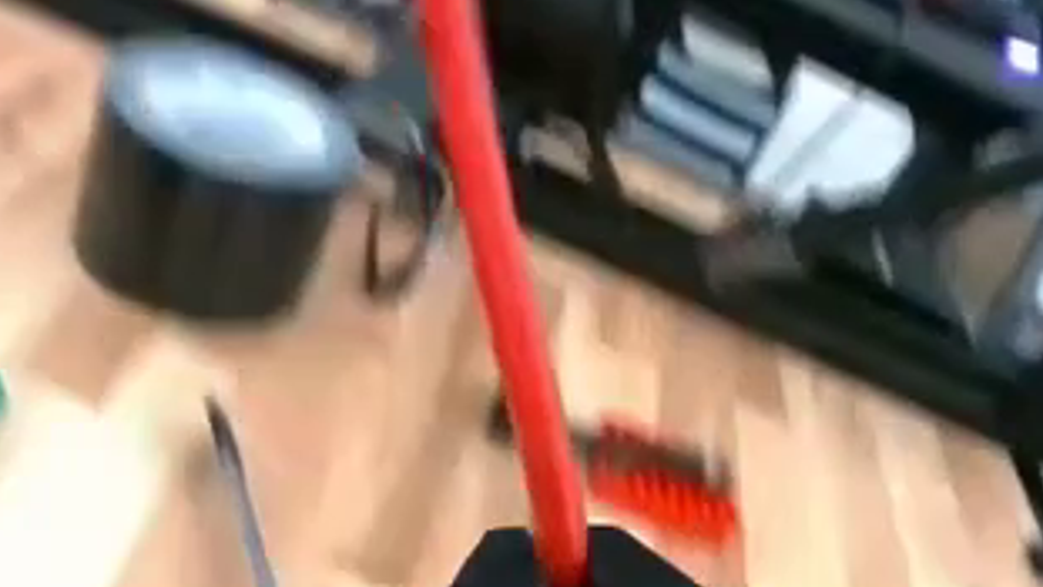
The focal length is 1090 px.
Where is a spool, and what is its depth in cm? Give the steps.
Location: (219, 166)
Edges: (91, 152), (328, 212)
Span in pixels = sqrt((328 - 91)^2 + (212 - 152)^2) = 244 px
Physical span: about 9.5 cm
Distance from the camera = focal length * physical span / span in pixels = 1090 * 9.5 / 244 = 42.4 cm
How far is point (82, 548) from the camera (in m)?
0.34
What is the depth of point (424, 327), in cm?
51.2
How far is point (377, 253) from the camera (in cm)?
54.2
